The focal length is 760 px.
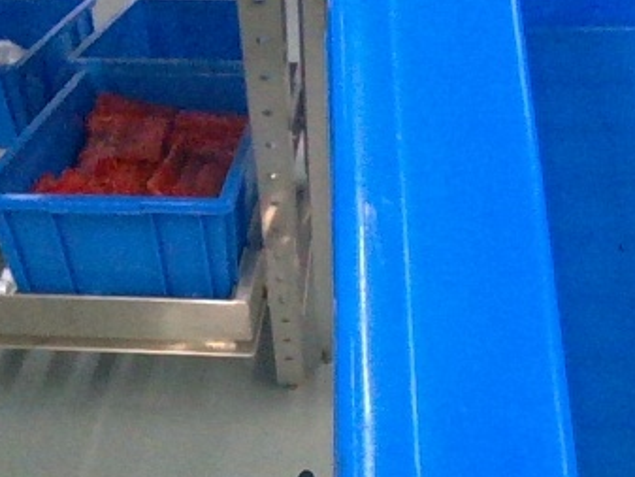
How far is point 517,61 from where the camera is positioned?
0.084 meters

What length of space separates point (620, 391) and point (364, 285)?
0.596 ft

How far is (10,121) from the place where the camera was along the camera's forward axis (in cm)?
152.6

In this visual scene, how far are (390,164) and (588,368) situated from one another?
18.2cm

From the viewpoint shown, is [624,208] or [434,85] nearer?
[434,85]

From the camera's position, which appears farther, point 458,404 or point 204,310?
point 204,310

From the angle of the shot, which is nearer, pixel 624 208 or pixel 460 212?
pixel 460 212

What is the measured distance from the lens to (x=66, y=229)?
3.571 feet

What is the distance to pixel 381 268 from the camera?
77mm

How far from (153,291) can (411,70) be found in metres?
1.079

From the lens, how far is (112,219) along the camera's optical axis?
1.070m

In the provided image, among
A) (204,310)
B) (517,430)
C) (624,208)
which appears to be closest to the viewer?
(517,430)

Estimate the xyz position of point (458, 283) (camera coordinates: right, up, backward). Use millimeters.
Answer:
(14, -5, -74)

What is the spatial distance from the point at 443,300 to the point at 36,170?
124.3cm

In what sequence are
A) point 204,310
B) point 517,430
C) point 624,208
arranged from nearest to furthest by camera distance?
point 517,430 < point 624,208 < point 204,310

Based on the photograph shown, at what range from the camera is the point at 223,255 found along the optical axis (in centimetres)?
108.7

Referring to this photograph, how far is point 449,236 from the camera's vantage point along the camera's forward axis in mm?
77

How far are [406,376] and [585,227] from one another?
20.1 centimetres

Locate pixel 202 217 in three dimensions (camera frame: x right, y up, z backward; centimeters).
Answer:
(-15.4, 2.6, -105.1)

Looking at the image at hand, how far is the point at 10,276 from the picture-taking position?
1.201m

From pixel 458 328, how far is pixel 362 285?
1.1cm

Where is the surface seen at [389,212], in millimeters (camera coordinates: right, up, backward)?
(7, 3, -79)

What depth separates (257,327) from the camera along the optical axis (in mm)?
1170
